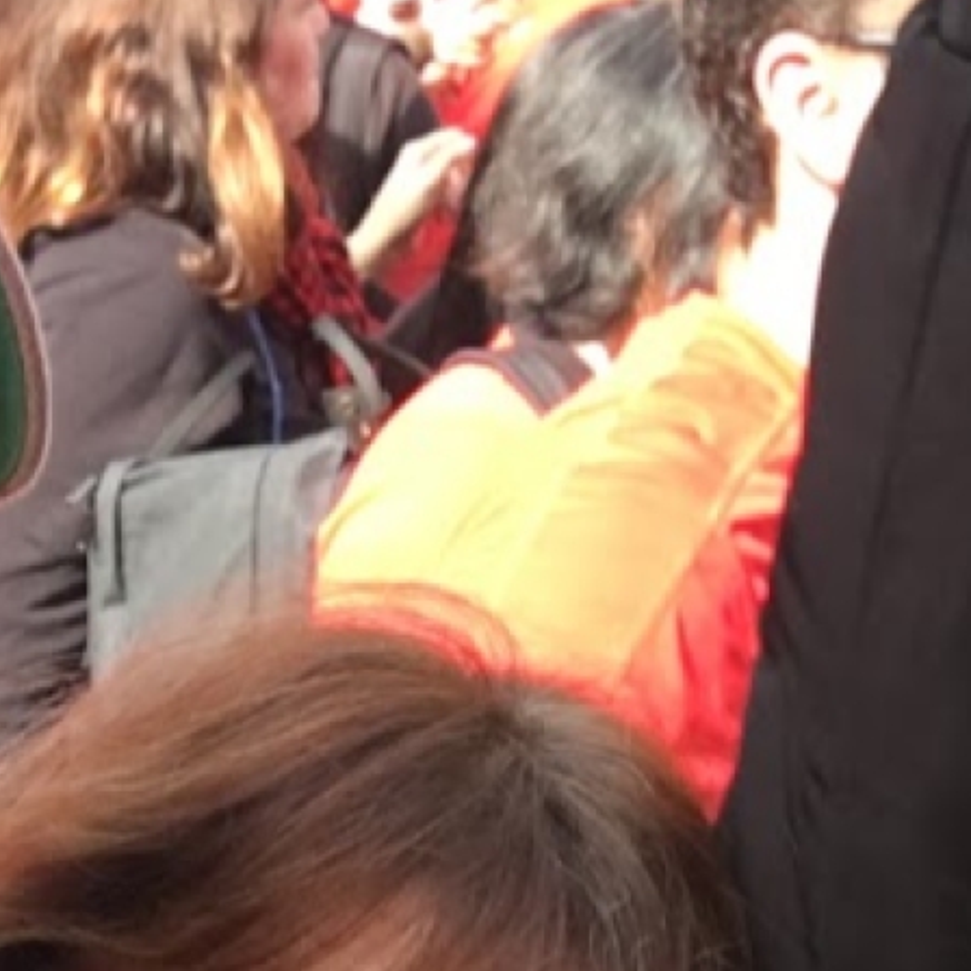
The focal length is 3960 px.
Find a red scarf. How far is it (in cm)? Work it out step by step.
Position in the image: (315, 282)
Opposite edges: (300, 154), (326, 391)
Size in the image = sqrt((326 - 300)^2 + (391 - 154)^2) = 238 px
Physical size: about 17.0 cm
Depth = focal length * physical size / size in the image = 3960 * 17.0 / 238 = 282.9 cm
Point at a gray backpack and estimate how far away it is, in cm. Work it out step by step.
Position in the image: (217, 512)
Opposite edges: (85, 638), (373, 371)
Size in the image = sqrt((373 - 85)^2 + (638 - 371)^2) = 393 px
Physical size: about 23.5 cm
Depth = focal length * physical size / size in the image = 3960 * 23.5 / 393 = 236.8 cm
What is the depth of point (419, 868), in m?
1.674
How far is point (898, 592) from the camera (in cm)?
156.4
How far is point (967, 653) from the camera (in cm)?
154.6
